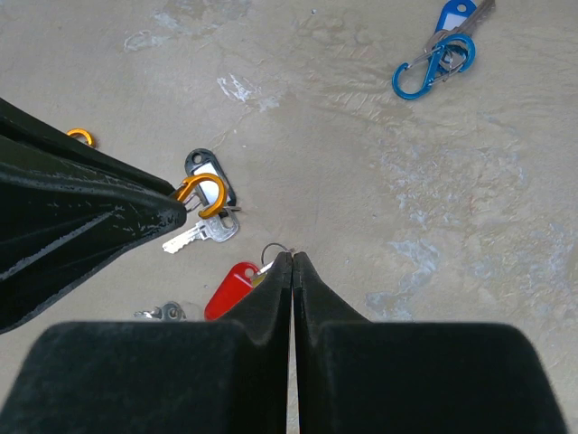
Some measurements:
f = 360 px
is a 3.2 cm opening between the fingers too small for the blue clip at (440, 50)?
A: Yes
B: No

B

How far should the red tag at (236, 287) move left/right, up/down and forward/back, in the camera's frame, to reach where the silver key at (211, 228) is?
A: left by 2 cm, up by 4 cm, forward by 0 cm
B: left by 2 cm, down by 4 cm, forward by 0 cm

A

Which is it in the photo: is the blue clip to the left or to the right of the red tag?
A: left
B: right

B

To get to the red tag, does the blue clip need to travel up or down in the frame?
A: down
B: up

A

